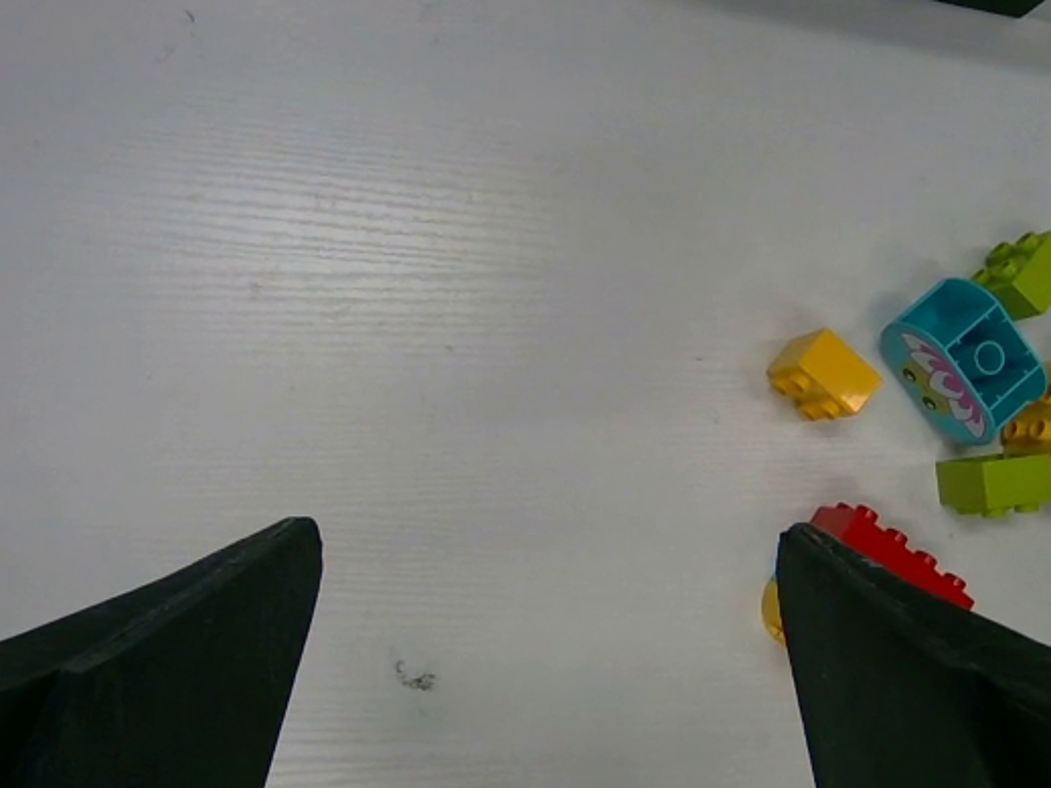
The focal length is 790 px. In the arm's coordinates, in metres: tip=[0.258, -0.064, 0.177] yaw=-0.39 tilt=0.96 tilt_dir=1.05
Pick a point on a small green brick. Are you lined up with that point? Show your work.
Small green brick: at (1027, 274)
Going straight down, the gripper lands at: (477, 516)
Gap right in the image ~ 0.219 m
Gap up in the image ~ 0.100 m
Image right, in the arm's axes = (cos(yaw), sin(yaw)) = (cos(-0.39), sin(-0.39)) = (0.925, -0.380)
Image up, in the arm's axes = (-sin(yaw), cos(yaw)) = (0.380, 0.925)
Move = gap right * image right + gap up * image up = 0.219 * (0.925, -0.380) + 0.100 * (0.380, 0.925) = (0.241, 0.009) m
New position = tip + move = (0.258, -0.064) + (0.241, 0.009) = (0.499, -0.055) m
Length of the move = sqrt(0.241**2 + 0.009**2) = 0.241 m
Lined up (within 0.02 m)? 0.241 >= 0.02, so no
